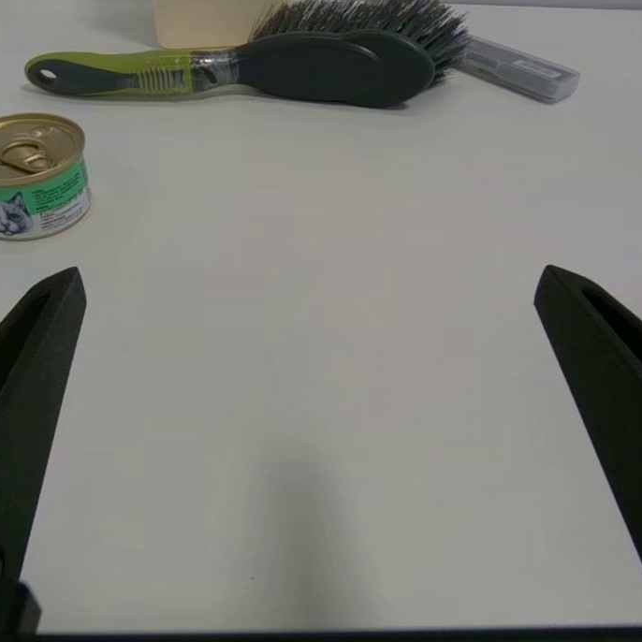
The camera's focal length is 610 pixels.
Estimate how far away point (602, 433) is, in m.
0.098
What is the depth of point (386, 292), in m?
0.277
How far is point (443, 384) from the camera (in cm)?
23.6
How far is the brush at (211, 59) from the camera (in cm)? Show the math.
Real span ≈ 30.3 cm
Endpoints: (24, 69), (465, 46)
Span in pixels = √((465 − 24)² + (69 − 46)²) = 442 px
Depth = focal length × real span / span in pixels = 610 × 30.3 / 442 = 41.8 cm
